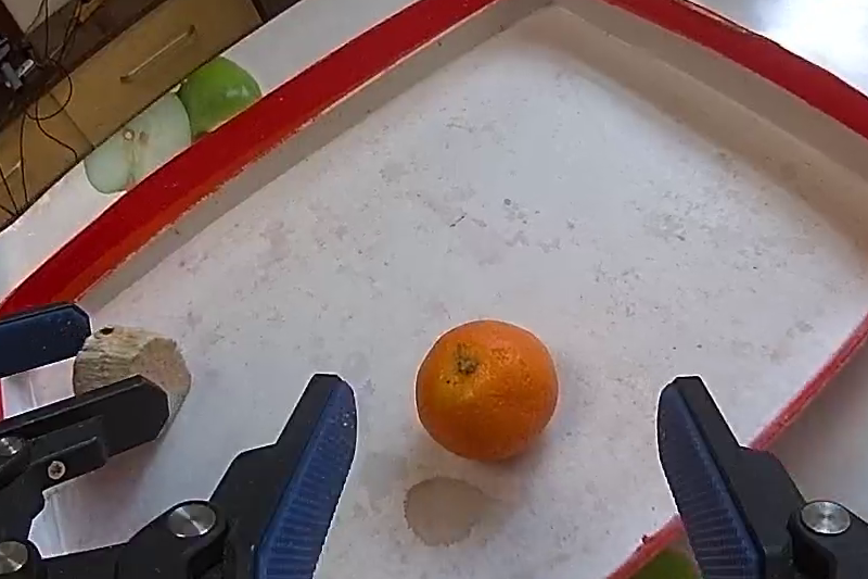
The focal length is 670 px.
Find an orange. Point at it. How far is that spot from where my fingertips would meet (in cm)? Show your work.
Where the fingertips would meet: at (508, 401), depth: about 12.9 cm
Orange: at (487, 378), depth: about 15.3 cm
Forward = object depth - fingertip depth = 15.3 - 12.9 = 2.4 cm
Right of the fingertips: about -0.5 cm
Down from the fingertips: about 0.1 cm
Straight-line distance = sqrt(forward^2 + right^2 + down^2) = sqrt(2.4^2 + (-0.5)^2 + 0.1^2) = 2.5 cm
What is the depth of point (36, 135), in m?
1.372
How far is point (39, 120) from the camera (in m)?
1.367
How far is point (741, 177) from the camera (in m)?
0.209
